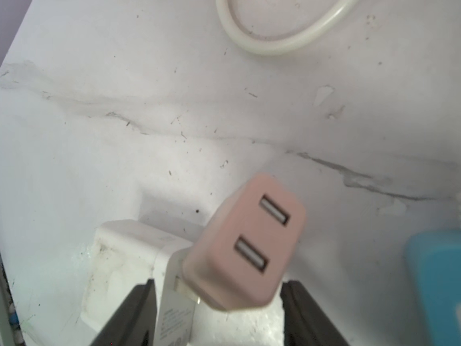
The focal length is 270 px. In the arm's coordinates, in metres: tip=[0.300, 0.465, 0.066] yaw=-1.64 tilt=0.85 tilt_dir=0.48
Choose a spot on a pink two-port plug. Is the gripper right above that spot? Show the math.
Pink two-port plug: at (244, 250)
Where the gripper would land: (216, 297)
Error right in the picture ≈ 0.013 m
Error up in the picture ≈ 0.016 m
Picture right, in the arm's axes = (cos(yaw), sin(yaw)) = (cos(-1.64), sin(-1.64)) = (-0.069, -0.998)
Picture up, in the arm's axes = (-sin(yaw), cos(yaw)) = (0.998, -0.069)
Move = error right × picture right + error up × picture up = 0.013 × (-0.069, -0.998) + 0.016 × (0.998, -0.069) = (0.015, -0.014) m
Goal = tip + move = (0.300, 0.465) + (0.015, -0.014) = (0.315, 0.451) m
Length of the move = √(0.015² + (-0.014)²) = 0.021 m
Lined up (within 0.02 m)? 0.021 ≥ 0.02, so no
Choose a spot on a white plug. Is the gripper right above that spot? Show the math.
White plug: at (135, 254)
Where the gripper would land: (216, 297)
Error right in the picture ≈ -0.057 m
Error up in the picture ≈ 0.008 m
Picture right, in the arm's axes = (cos(yaw), sin(yaw)) = (cos(-1.64), sin(-1.64)) = (-0.069, -0.998)
Picture up, in the arm's axes = (-sin(yaw), cos(yaw)) = (0.998, -0.069)
Move = error right × picture right + error up × picture up = -0.057 × (-0.069, -0.998) + 0.008 × (0.998, -0.069) = (0.012, 0.056) m
Goal = tip + move = (0.300, 0.465) + (0.012, 0.056) = (0.312, 0.521) m
Length of the move = √(0.012² + 0.056²) = 0.057 m
Lined up (within 0.02 m)? 0.057 ≥ 0.02, so no
